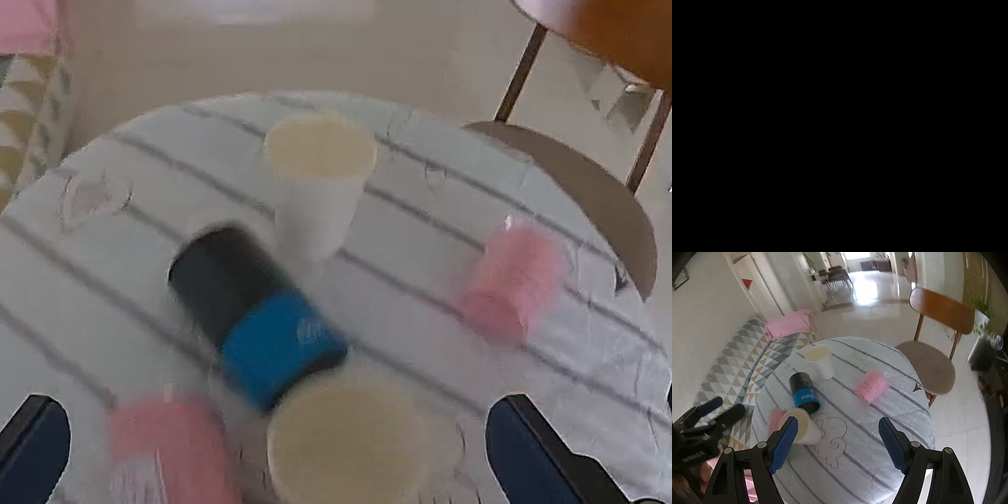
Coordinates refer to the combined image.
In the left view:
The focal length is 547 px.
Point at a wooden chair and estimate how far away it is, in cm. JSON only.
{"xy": [614, 37], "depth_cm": 74.4}
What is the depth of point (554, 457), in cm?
8.3
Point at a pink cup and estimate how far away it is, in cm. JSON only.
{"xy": [513, 283], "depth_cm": 32.5}
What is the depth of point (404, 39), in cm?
200.2
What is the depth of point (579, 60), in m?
1.973
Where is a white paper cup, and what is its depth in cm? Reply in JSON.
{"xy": [318, 184], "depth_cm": 32.9}
